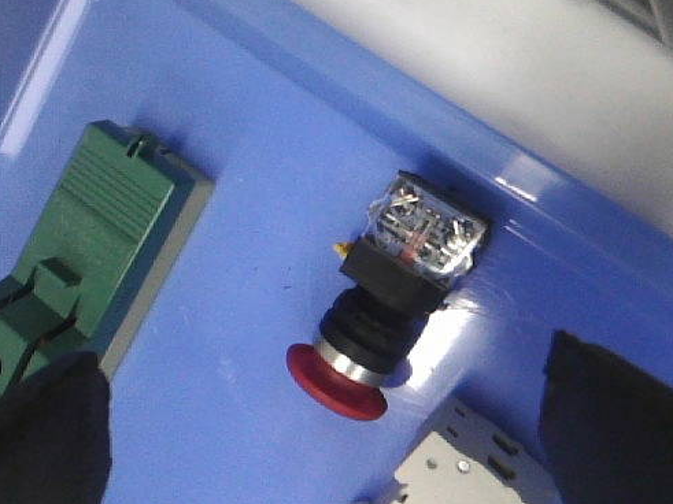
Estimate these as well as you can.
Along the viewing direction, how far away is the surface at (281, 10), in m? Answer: Seen from the camera, the surface at (281, 10) lies at a depth of 0.201 meters.
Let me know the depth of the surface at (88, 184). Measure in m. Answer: The surface at (88, 184) lies at roughly 0.224 meters from the camera.
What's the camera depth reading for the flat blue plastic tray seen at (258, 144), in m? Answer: In camera coordinates, the flat blue plastic tray seen at (258, 144) has a depth of 0.237 meters.
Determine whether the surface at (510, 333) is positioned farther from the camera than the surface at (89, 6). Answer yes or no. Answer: no
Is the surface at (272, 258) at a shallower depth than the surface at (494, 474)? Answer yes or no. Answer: no
